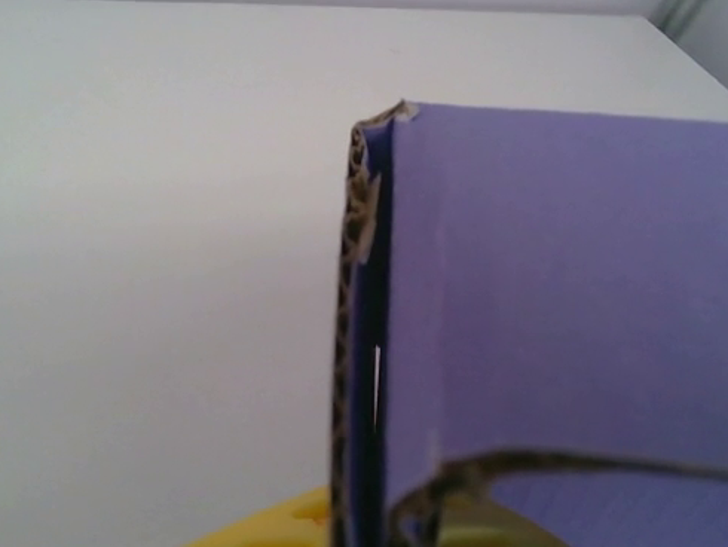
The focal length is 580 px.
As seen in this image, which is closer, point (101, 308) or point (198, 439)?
point (198, 439)

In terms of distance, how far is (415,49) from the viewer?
493mm

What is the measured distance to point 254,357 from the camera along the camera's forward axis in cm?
26.9

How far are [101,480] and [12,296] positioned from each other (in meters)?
0.097

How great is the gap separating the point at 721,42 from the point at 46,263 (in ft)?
2.416

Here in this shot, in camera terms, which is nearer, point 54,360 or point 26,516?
point 26,516

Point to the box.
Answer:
(611, 278)

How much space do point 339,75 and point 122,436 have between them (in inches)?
12.07

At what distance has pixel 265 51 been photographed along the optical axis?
0.432m

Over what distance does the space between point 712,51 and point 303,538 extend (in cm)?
79.5

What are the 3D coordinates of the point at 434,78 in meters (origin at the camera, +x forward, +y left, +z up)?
(0.473, -0.057, 0.157)

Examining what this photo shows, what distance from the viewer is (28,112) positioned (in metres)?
0.332

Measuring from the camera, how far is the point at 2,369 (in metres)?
0.236

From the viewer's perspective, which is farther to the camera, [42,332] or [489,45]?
[489,45]

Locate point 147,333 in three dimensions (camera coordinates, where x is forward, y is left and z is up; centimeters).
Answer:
(26.3, 9.8, -2.7)

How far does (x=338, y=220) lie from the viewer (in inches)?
13.43

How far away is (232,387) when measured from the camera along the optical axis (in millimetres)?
257

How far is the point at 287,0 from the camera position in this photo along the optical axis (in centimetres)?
48.3
